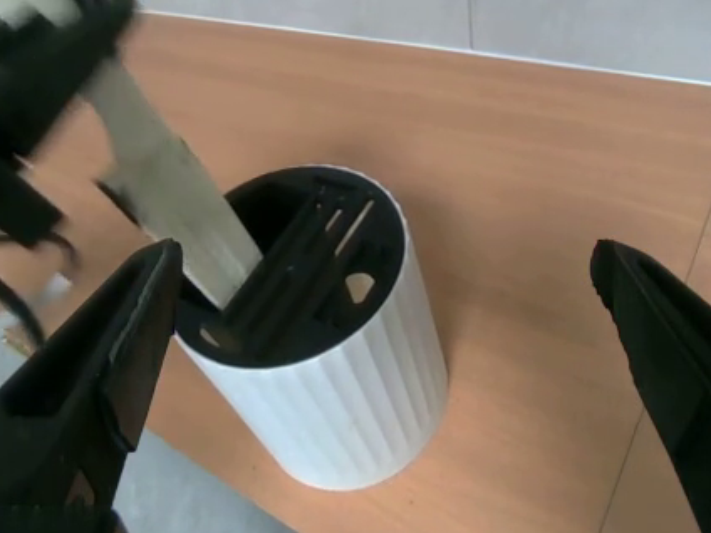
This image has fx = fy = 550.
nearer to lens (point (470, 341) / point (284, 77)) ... Point (470, 341).
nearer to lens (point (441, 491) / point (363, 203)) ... Point (363, 203).
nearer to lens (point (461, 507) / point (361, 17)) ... Point (461, 507).
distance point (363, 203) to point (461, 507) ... 9.4 in.
